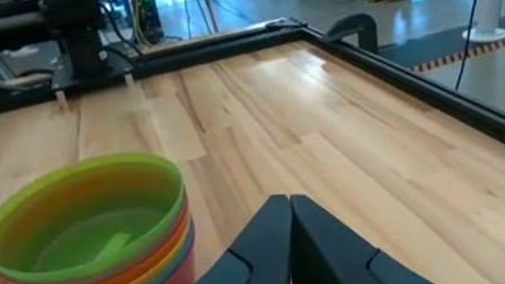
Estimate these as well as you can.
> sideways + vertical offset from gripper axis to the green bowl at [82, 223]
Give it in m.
left 0.132; down 0.112
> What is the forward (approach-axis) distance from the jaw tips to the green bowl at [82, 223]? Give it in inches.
6.9
